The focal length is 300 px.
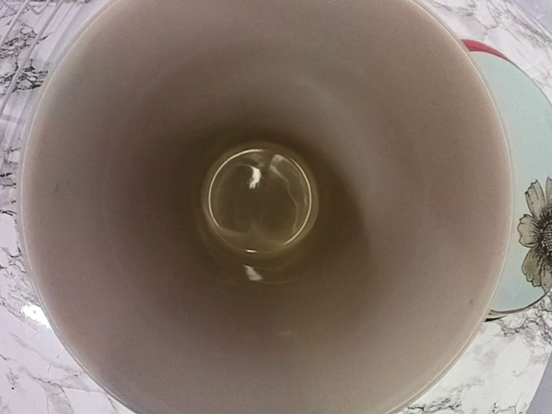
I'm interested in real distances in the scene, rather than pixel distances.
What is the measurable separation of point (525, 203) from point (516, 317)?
119 mm

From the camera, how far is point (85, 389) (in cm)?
15.8

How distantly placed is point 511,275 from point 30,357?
14.45 inches

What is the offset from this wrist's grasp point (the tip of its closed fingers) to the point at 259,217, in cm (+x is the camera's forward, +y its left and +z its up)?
(7.1, 0.6, 4.5)

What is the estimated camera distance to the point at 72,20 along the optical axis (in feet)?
0.57

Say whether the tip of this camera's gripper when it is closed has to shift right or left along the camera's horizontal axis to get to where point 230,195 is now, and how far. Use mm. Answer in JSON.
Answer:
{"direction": "left", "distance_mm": 22}

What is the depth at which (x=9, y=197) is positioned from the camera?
0.16 metres

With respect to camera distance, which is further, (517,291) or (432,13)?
(432,13)

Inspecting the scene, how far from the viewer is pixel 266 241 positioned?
166mm

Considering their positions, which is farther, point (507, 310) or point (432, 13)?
point (432, 13)

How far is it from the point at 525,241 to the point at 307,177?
0.18 m

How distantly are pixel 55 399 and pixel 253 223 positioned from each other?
0.688 feet

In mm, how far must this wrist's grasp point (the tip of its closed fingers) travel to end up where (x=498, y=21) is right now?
397

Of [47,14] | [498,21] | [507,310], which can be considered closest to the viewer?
[507,310]

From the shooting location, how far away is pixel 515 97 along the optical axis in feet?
0.57

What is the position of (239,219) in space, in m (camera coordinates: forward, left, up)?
(0.163, 0.016, -0.008)

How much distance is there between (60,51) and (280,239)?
0.22 meters

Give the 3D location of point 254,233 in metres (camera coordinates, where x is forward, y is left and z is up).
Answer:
(0.165, 0.008, -0.016)

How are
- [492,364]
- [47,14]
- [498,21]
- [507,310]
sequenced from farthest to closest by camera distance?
[498,21] → [492,364] → [47,14] → [507,310]

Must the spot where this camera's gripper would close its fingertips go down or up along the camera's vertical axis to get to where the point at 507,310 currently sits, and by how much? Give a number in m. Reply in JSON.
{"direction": "down", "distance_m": 0.022}

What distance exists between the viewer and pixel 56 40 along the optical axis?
0.17m

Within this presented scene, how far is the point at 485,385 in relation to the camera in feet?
0.64

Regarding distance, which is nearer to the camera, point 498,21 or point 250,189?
point 250,189

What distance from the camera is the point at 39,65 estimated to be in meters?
0.17

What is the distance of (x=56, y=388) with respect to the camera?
15.4 cm

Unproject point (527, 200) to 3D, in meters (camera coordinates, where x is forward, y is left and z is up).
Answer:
(0.176, -0.208, 0.003)
